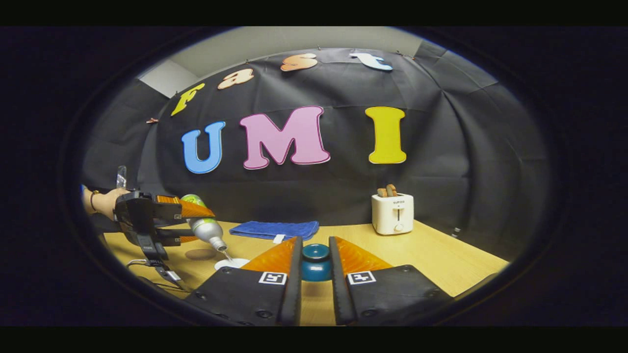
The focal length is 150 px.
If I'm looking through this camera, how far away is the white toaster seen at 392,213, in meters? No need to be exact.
~0.39 m

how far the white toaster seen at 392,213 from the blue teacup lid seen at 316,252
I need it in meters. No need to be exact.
~0.36 m

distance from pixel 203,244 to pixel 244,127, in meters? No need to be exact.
~0.57 m

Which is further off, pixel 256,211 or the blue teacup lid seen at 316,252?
pixel 256,211

